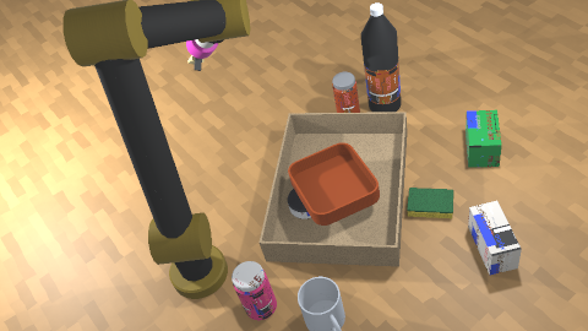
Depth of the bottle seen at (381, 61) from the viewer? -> 1.52 metres
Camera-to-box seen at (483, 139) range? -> 1.44 metres
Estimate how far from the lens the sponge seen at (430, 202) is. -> 1.41 metres
